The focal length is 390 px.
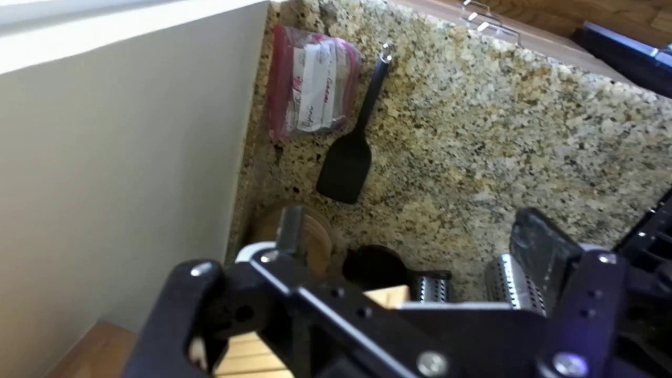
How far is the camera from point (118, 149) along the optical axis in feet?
1.259

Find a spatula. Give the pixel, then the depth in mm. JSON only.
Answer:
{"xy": [346, 163], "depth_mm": 832}

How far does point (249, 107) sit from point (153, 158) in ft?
0.940

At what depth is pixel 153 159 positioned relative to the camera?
45.4 centimetres

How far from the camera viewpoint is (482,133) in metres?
0.737

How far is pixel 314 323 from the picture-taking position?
8.9 centimetres

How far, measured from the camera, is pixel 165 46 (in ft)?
1.297

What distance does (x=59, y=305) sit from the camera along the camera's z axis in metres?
0.386

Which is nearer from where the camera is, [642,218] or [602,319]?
[602,319]

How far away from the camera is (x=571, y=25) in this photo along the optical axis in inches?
60.56

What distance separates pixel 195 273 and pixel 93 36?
1.025ft

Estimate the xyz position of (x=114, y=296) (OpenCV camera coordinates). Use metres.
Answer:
(-0.279, 0.134, 0.479)

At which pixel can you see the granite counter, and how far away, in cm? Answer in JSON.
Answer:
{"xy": [472, 132], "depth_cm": 74.0}

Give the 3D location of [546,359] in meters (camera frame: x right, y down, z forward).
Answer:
(0.038, 0.031, 0.071)

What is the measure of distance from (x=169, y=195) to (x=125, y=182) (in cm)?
10.7

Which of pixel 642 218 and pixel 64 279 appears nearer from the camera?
pixel 64 279

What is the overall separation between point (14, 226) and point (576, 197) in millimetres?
849

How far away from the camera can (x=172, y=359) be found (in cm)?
7.7

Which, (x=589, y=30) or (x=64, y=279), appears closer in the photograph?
(x=64, y=279)

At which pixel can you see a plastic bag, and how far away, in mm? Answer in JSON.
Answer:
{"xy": [315, 81], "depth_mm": 684}
